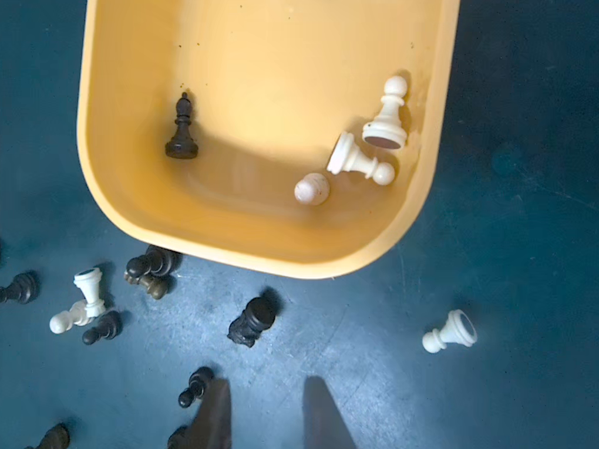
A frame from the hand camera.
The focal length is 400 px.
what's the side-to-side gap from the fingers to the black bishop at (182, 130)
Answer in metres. Left: 0.043 m
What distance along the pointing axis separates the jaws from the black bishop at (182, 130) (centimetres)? 16.3 cm
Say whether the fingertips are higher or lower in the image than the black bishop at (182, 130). Lower
